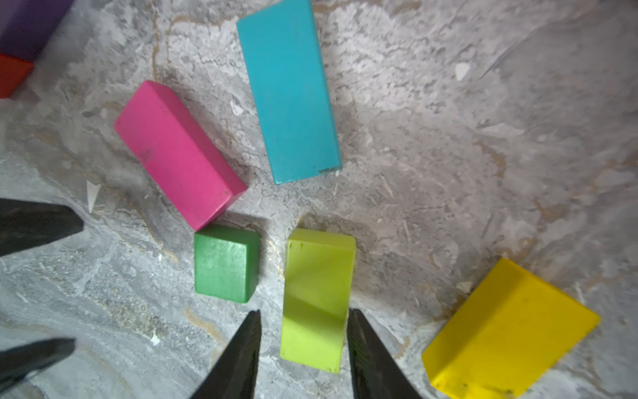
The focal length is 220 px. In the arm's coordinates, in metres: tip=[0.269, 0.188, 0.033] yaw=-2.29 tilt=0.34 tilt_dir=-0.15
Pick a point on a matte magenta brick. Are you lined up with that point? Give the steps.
Matte magenta brick: pixel (158, 128)
Where the gripper would land: (309, 320)
Offset right in the picture ≈ -0.071 m
Offset up in the picture ≈ 0.076 m
Picture right, in the arm's axes = (cos(yaw), sin(yaw)) = (cos(-2.29), sin(-2.29)) = (-0.659, -0.752)
Picture up, in the arm's axes = (-sin(yaw), cos(yaw)) = (0.752, -0.659)
Move = offset right × picture right + offset up × picture up = -0.071 × (-0.659, -0.752) + 0.076 × (0.752, -0.659) = (0.104, 0.003) m
Target = tip + move = (0.269, 0.188) + (0.104, 0.003) = (0.373, 0.191) m
Length of the move = √(0.104² + 0.003²) = 0.104 m
Lined up (within 0.02 m)? 0.104 ≥ 0.02, so no
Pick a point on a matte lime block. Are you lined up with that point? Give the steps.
Matte lime block: pixel (320, 259)
Where the gripper would land: (309, 320)
Offset right in the picture ≈ 0.004 m
Offset up in the picture ≈ 0.026 m
Picture right, in the arm's axes = (cos(yaw), sin(yaw)) = (cos(-2.29), sin(-2.29)) = (-0.659, -0.752)
Picture up, in the arm's axes = (-sin(yaw), cos(yaw)) = (0.752, -0.659)
Move = offset right × picture right + offset up × picture up = 0.004 × (-0.659, -0.752) + 0.026 × (0.752, -0.659) = (0.017, -0.020) m
Target = tip + move = (0.269, 0.188) + (0.017, -0.020) = (0.286, 0.168) m
Length of the move = √(0.017² + (-0.020)²) = 0.026 m
Lined up (within 0.02 m)? 0.026 ≥ 0.02, so no
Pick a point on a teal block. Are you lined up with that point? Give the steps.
Teal block: pixel (277, 32)
Where the gripper would land: (309, 320)
Offset right in the picture ≈ -0.014 m
Offset up in the picture ≈ 0.107 m
Picture right, in the arm's axes = (cos(yaw), sin(yaw)) = (cos(-2.29), sin(-2.29)) = (-0.659, -0.752)
Picture up, in the arm's axes = (-sin(yaw), cos(yaw)) = (0.752, -0.659)
Move = offset right × picture right + offset up × picture up = -0.014 × (-0.659, -0.752) + 0.107 × (0.752, -0.659) = (0.090, -0.060) m
Target = tip + move = (0.269, 0.188) + (0.090, -0.060) = (0.359, 0.128) m
Length of the move = √(0.090² + (-0.060)²) = 0.108 m
Lined up (within 0.02 m)? 0.108 ≥ 0.02, so no
